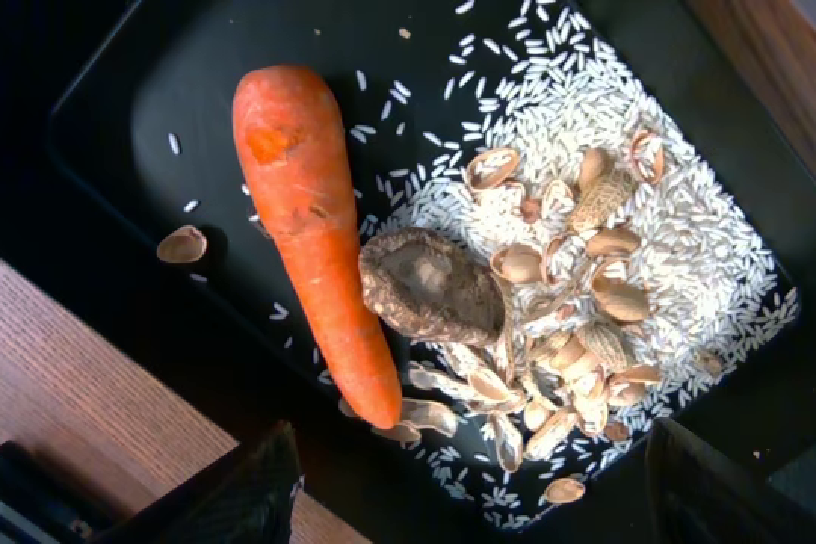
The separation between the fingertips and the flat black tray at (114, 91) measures 16.9 centimetres.
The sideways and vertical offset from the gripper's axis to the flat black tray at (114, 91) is 12.2 centimetres left and 5.5 centimetres up.
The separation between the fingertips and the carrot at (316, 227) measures 8.8 centimetres.
